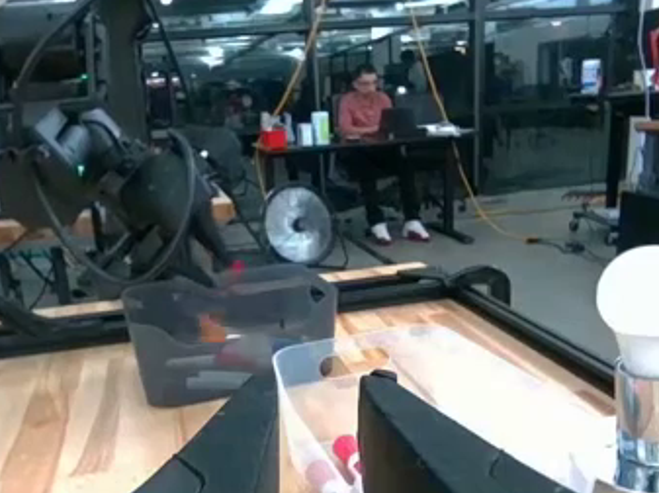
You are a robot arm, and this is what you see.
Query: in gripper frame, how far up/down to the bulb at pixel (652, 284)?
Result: 0.063 m down.
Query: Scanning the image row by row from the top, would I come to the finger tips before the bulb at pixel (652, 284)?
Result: No.
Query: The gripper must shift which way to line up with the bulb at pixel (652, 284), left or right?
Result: Right.
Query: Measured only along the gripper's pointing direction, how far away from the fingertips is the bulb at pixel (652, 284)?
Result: Approximately 0.242 m.
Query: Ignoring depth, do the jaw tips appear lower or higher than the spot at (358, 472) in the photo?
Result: Higher.
